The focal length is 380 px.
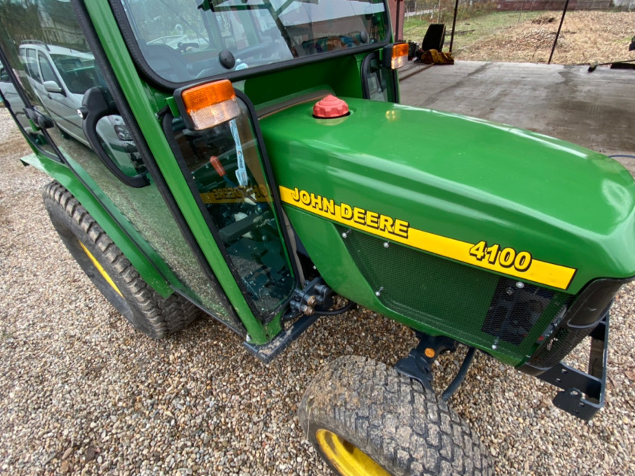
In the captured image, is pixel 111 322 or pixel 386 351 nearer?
pixel 386 351

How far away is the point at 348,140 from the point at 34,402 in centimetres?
218

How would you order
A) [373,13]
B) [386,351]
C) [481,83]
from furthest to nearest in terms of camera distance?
[481,83], [386,351], [373,13]

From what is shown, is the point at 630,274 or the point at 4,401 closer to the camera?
the point at 630,274

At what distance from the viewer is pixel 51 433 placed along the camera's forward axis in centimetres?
193

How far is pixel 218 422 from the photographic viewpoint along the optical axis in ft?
6.21

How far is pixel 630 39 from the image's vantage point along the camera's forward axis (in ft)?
42.4

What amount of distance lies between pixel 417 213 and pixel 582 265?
46cm

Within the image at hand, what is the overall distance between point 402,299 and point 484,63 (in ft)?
33.0

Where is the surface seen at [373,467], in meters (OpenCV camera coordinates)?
(0.23, 0.93, 1.48)

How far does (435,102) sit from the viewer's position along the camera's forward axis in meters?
6.43

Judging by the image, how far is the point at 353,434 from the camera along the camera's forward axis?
125 cm

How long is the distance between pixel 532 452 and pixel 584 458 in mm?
224

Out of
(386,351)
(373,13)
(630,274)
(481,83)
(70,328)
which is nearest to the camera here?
(630,274)

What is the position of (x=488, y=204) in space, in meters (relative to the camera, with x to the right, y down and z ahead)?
(0.48, -0.09, 1.04)

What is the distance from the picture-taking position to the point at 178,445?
181 centimetres

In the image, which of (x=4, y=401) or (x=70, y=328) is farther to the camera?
(x=70, y=328)

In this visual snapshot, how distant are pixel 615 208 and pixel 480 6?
92.2 feet

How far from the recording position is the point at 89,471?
5.75 ft

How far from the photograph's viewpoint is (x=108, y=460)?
1786 mm

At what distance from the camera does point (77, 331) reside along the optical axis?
99.5 inches

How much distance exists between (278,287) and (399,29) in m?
9.02

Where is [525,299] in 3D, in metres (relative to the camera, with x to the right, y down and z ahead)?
(0.65, 0.19, 1.14)
